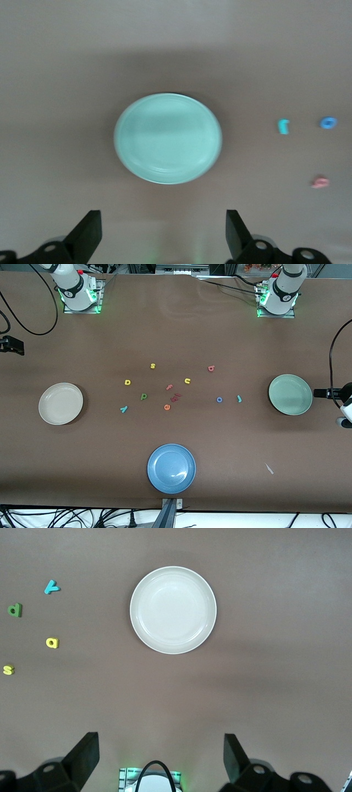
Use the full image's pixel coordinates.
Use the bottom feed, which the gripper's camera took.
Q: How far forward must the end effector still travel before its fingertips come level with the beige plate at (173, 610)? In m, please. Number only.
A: 0.358
